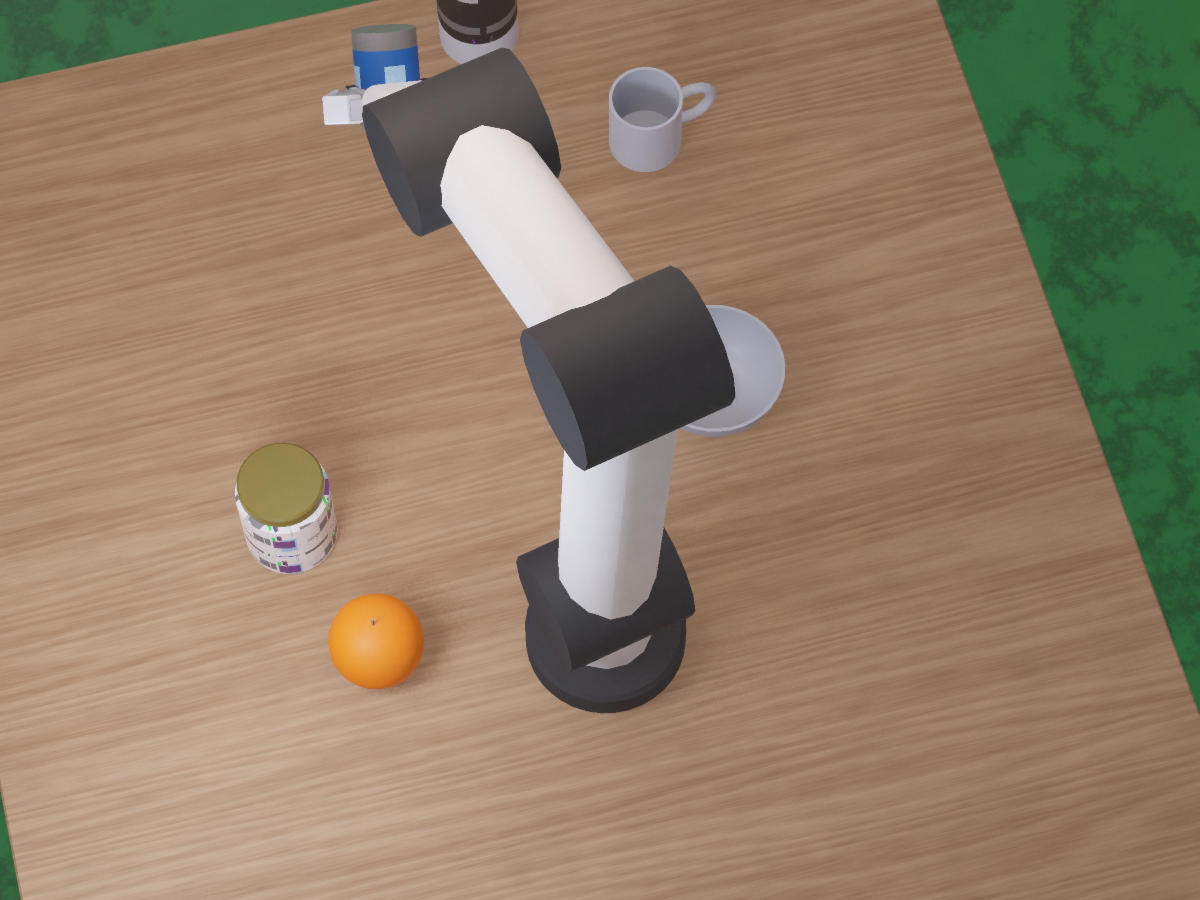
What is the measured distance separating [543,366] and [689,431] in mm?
635

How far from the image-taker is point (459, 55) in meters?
2.96

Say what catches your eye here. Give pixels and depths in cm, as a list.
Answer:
- mug [650,117]: 294.2 cm

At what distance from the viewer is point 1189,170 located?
387.7cm

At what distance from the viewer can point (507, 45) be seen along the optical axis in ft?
9.71

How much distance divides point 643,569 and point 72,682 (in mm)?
555

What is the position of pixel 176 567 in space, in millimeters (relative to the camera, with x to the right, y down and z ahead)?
(-376, 104, 2748)

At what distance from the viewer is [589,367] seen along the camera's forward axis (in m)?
2.11

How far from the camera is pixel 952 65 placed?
116.97 inches

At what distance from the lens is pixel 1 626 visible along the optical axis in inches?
107.24

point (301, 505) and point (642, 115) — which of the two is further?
point (642, 115)

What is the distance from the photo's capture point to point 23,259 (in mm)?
2883

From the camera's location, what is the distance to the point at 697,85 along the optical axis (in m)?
2.88

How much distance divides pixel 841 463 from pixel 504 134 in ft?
2.07

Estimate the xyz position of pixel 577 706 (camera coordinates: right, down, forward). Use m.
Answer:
(-0.019, 0.222, 2.680)

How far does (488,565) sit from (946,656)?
41.2 centimetres

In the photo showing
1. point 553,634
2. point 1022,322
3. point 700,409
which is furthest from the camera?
point 1022,322

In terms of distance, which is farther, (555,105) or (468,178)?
(555,105)
